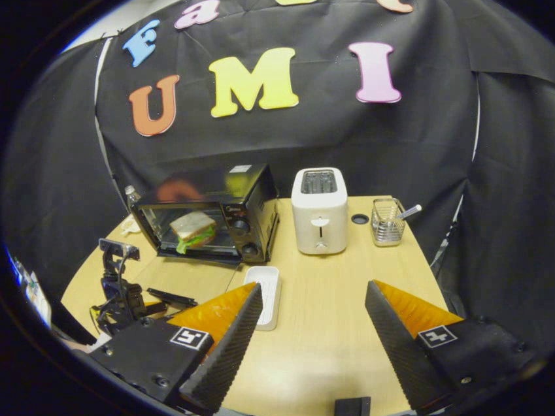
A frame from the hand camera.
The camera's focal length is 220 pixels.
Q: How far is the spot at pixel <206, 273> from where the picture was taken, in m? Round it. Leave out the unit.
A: 0.51
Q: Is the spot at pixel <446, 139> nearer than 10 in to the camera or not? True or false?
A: False
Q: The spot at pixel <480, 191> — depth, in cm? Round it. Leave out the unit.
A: 53
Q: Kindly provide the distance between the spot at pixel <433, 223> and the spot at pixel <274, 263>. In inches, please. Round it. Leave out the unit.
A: 31
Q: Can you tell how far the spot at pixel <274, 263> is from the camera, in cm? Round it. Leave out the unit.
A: 51
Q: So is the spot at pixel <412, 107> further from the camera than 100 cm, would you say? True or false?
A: False
